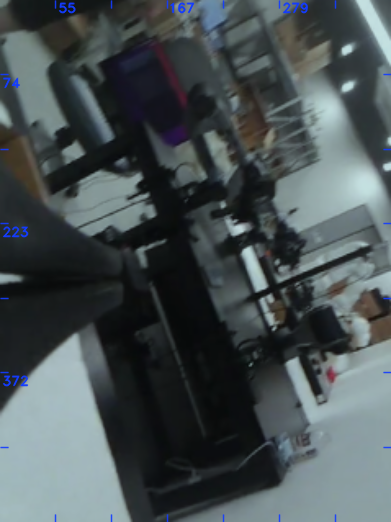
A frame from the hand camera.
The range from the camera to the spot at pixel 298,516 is 0.78 m.
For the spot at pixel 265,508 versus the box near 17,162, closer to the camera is the box near 17,162.
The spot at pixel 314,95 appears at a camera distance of 4.23 m.
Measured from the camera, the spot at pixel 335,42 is 4.18 m away.
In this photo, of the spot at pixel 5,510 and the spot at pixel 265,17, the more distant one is the spot at pixel 265,17.
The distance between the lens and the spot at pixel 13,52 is 2.19 m.
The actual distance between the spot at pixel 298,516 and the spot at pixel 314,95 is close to 4.05 m.
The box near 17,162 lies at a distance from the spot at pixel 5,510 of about 0.35 m.
